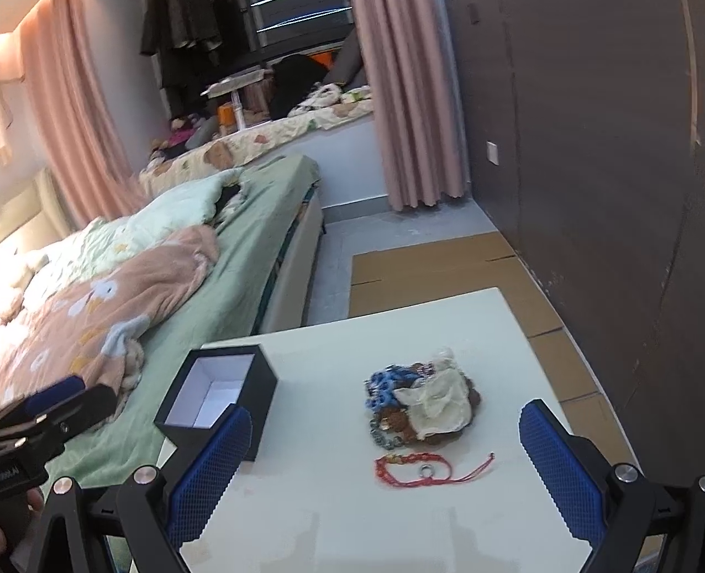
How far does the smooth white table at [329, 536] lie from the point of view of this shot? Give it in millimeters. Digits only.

226

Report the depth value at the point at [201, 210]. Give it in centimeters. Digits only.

91.0

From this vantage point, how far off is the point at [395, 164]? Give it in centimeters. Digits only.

159.7

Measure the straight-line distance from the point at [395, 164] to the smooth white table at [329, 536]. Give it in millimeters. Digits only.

1607

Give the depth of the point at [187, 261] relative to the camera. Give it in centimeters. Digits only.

70.2

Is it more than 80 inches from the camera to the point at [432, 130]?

no

